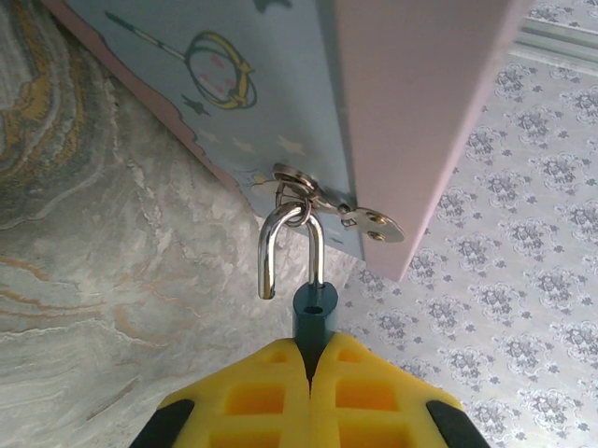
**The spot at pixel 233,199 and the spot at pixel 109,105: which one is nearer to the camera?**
the spot at pixel 109,105

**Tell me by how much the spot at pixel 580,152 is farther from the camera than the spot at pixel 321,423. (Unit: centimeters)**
about 52.1 cm

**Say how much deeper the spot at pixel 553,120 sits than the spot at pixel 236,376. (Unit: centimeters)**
about 52.2 cm

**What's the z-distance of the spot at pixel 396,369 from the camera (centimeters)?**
about 7.4 cm

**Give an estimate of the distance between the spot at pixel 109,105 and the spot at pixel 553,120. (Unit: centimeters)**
about 69.4 cm

